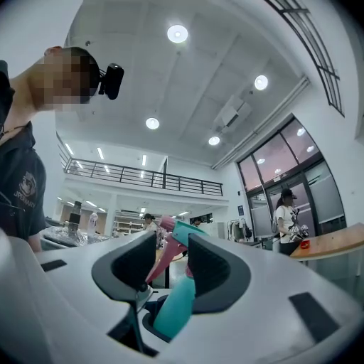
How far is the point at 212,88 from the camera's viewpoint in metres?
2.906

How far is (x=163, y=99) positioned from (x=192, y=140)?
81.76 inches

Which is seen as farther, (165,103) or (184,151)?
(184,151)

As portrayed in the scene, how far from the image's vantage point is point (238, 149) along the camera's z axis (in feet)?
14.095

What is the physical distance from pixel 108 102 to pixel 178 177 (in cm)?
400.6

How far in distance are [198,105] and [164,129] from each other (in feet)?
5.277

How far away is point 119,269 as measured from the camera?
58 mm

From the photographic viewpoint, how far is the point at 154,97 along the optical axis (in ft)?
9.839

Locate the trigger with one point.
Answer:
[162,257]

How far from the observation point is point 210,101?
326.2 cm

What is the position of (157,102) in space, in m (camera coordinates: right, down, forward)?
(-0.807, -2.750, 3.152)

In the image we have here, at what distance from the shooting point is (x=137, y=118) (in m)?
3.519

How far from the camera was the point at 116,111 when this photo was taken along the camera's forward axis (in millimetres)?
3148

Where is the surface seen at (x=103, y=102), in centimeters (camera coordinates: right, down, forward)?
(-273.2, -288.5, 272.9)

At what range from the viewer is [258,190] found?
364.5 cm

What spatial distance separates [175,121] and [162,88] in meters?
1.266

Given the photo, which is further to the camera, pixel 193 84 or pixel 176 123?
pixel 176 123
